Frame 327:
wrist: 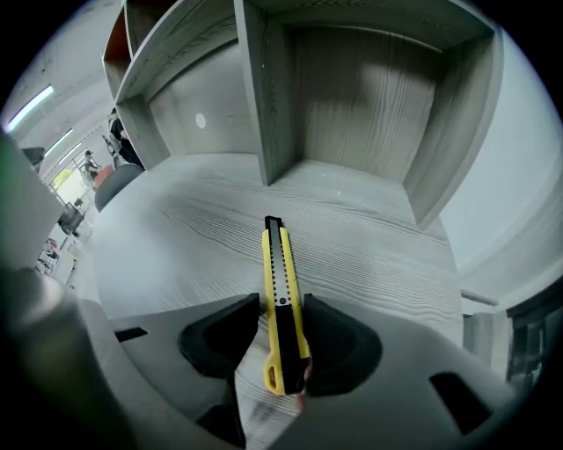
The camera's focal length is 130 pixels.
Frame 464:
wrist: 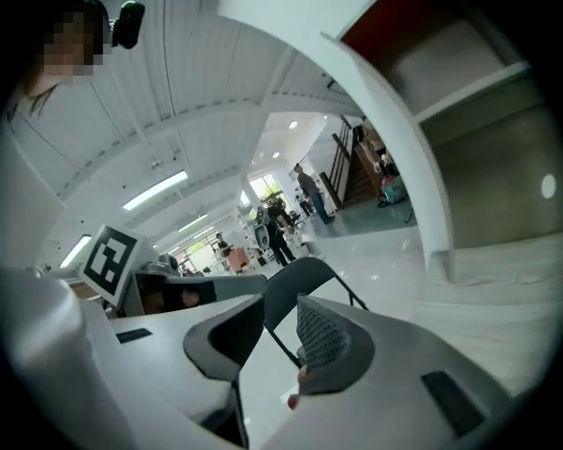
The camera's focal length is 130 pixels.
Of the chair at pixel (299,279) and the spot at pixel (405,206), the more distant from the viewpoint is the spot at pixel (405,206).
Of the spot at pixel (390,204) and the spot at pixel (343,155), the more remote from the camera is the spot at pixel (343,155).
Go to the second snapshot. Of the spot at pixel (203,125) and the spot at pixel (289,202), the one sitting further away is the spot at pixel (289,202).
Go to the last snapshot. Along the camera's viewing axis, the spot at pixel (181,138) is 1.476 m out.
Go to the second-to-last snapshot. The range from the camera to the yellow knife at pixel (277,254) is 0.126 m.
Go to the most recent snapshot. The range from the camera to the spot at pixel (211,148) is 2.095 m.
